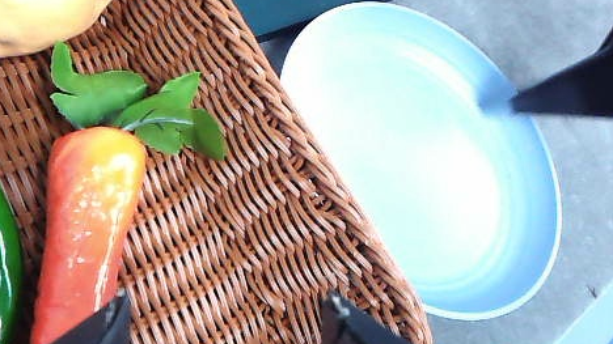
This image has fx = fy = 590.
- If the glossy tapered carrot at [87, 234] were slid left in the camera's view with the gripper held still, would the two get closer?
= no
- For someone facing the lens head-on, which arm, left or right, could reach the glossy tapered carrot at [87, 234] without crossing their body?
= right
